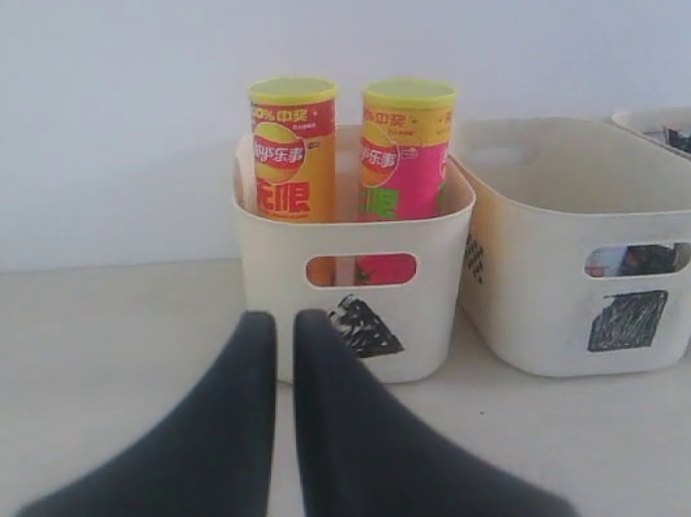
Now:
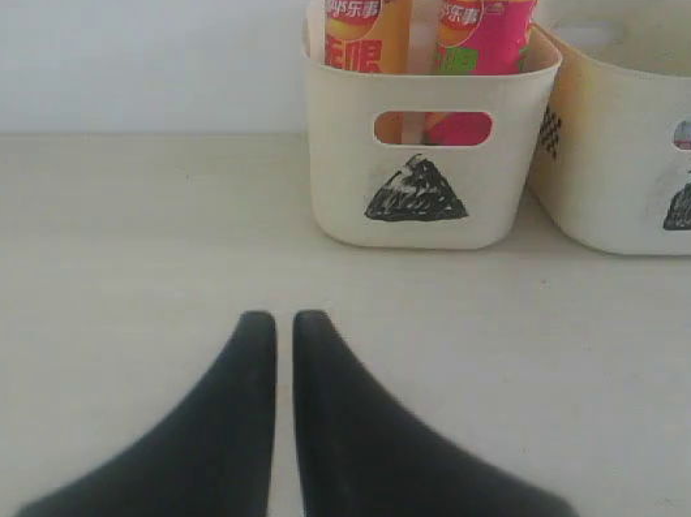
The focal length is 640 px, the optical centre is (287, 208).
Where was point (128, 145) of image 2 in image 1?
[62, 282]
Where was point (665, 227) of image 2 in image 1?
[590, 349]
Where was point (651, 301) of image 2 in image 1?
[585, 427]
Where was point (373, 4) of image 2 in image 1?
[298, 150]
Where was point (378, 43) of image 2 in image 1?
[306, 185]
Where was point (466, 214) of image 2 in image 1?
[401, 348]
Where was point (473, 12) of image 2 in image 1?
[391, 156]
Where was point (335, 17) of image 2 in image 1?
[263, 161]
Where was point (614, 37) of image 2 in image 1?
[525, 157]
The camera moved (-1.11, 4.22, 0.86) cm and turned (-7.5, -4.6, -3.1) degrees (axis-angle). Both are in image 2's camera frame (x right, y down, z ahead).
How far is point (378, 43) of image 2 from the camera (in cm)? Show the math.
Match in image 1: (306, 185)
Lens distortion: small
With the camera's turn undone = (306, 185) rotated by (7.5, 4.6, 3.1) degrees = (362, 102)
Parallax in y = 102 − 43 = 59 px
Pixels from centre = 102 − 208 = -106 px
Depth = (focal length × move down − pixels from centre × move ahead) ÷ parallax = (640 × 4.22 − (-106) × 0.86) ÷ 59 = (2700.8 − (-91.16)) ÷ 59 = 2791.96 ÷ 59 = 47.3 cm
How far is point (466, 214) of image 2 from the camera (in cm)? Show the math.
Match in image 1: (401, 348)
Lens distortion: small
With the camera's turn undone = (401, 348) rotated by (7.5, 4.6, 3.1) degrees = (447, 271)
Parallax in y = 271 − 214 = 57 px
Pixels from centre = 271 − 208 = 63 px
Depth = (focal length × move down − pixels from centre × move ahead) ÷ parallax = (640 × 4.22 − 63 × 0.86) ÷ 57 = (2700.8 − 54.18) ÷ 57 = 2646.62 ÷ 57 = 46.4 cm
